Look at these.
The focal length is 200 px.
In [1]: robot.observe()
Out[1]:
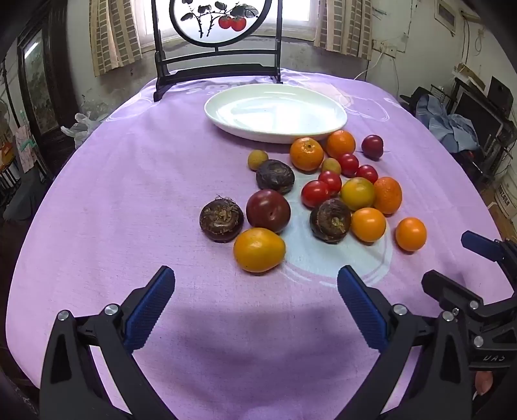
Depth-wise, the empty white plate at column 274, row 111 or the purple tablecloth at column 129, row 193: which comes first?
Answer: The purple tablecloth.
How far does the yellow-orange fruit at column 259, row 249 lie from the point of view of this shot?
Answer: 0.146 m.
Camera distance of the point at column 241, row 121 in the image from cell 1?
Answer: 0.321 m.
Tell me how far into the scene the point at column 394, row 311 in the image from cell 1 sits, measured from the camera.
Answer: 0.062 m.
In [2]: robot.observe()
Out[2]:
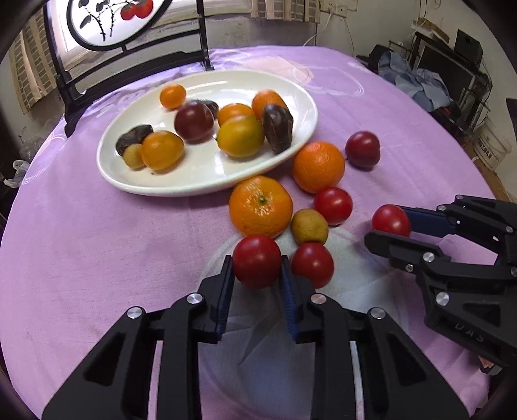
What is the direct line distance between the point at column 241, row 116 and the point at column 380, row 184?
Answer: 0.152 m.
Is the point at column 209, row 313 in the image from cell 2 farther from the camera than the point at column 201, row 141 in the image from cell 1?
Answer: No.
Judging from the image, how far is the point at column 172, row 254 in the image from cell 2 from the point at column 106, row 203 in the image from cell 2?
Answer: 0.100 m.
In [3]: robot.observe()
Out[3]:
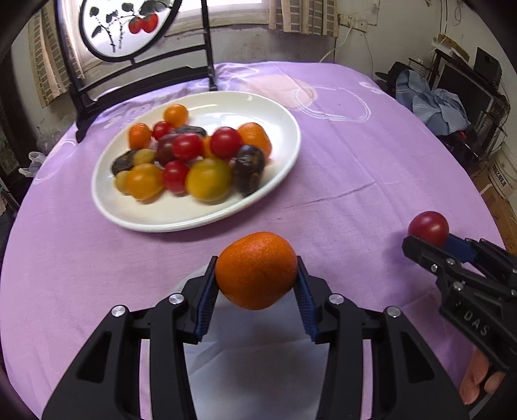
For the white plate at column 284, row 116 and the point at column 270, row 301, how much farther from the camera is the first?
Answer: 0.130 m.
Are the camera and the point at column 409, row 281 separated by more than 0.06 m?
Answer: Yes.
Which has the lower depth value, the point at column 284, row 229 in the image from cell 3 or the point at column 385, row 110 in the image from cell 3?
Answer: The point at column 284, row 229 in the image from cell 3.
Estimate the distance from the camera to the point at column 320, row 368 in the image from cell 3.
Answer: 0.106 m.
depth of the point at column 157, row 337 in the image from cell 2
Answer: 0.063 m.
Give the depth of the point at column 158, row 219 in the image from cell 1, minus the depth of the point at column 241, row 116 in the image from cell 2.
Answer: 0.042 m.
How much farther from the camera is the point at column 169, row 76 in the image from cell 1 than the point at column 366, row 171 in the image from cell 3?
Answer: 0.243 m.
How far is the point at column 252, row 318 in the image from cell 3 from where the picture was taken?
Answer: 0.132 m.
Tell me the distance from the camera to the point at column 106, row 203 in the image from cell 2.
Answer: 0.162 m.
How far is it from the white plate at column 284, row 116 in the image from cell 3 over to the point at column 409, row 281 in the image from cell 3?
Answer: 0.232 m.
